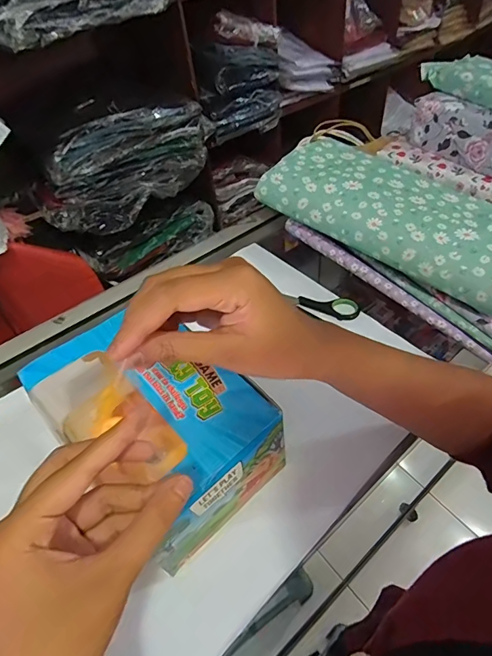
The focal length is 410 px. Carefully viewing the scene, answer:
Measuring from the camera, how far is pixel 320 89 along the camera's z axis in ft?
3.923

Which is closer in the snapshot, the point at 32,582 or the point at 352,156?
the point at 32,582

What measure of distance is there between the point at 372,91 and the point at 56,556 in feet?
5.007

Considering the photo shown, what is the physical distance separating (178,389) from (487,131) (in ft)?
1.452

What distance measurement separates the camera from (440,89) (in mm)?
503

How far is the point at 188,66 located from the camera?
3.093 feet

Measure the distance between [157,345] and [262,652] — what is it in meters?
1.202

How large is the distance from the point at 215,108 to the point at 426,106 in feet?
2.138

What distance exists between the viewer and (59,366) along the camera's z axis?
13.72 inches

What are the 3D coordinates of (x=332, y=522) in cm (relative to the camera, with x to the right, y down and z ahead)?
(7.3, 16.2, 34.2)

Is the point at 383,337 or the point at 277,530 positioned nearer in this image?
the point at 277,530

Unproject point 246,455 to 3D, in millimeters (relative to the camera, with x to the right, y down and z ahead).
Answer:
(1, 90, 295)

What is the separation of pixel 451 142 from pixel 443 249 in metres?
0.177

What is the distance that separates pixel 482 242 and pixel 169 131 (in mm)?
781

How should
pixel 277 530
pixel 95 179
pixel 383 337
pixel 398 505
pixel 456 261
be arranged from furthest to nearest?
1. pixel 398 505
2. pixel 95 179
3. pixel 383 337
4. pixel 456 261
5. pixel 277 530

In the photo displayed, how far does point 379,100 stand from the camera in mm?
1388

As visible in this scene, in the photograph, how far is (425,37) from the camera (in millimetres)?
1286

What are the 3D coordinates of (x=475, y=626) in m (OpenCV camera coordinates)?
(0.110, 0.143, 0.191)

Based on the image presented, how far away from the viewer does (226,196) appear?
1252 mm

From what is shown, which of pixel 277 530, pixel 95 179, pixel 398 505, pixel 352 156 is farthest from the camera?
pixel 398 505

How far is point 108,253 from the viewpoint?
109.2 centimetres

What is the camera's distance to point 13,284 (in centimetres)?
94.4
